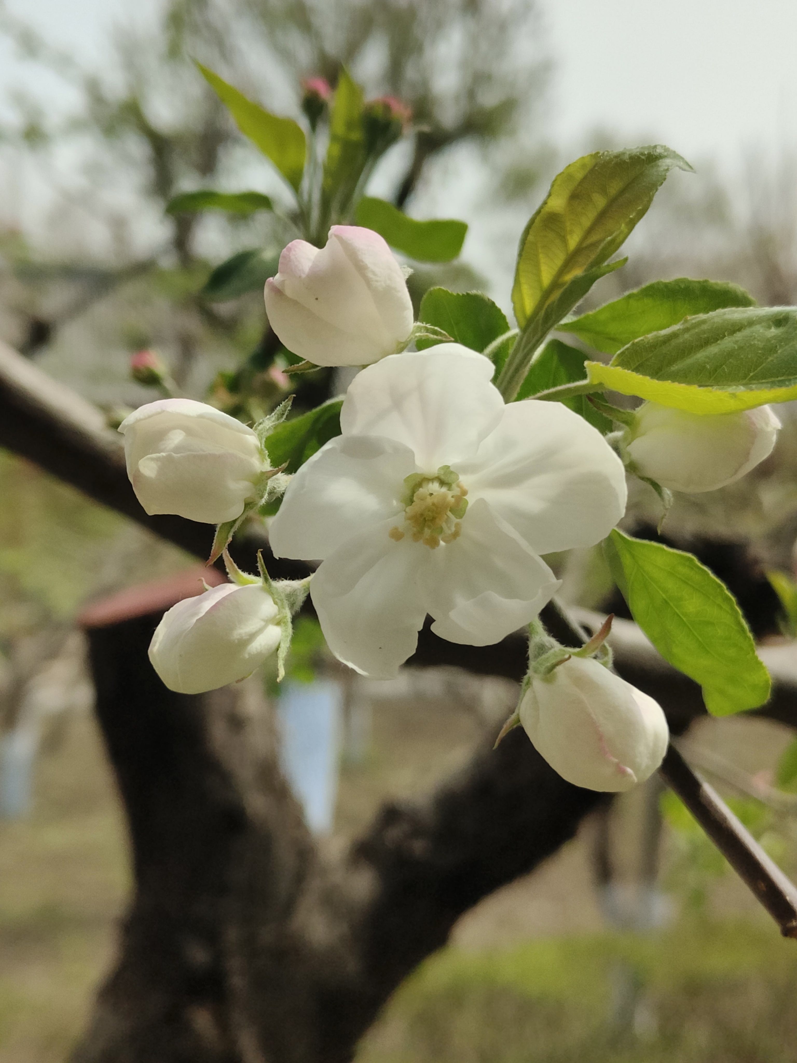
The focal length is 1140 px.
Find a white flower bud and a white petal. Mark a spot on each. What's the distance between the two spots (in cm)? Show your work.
White flower bud: at (697, 447), depth ≈ 14.0 cm
White petal: at (548, 477), depth ≈ 14.1 cm
Gap across the image ≈ 1.9 cm
Depth gap = 14.1 − 14.0 = 0.1 cm
Straight-line distance = √(gap across the image² + depth gap²) = √(1.9² + 0.1²) = 1.9 cm
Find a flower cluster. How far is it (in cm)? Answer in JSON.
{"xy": [422, 506], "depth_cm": 15.2}
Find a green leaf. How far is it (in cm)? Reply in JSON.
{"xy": [652, 311], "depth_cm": 16.5}
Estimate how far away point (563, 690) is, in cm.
14.7
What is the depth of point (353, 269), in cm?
14.2
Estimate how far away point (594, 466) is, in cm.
13.7
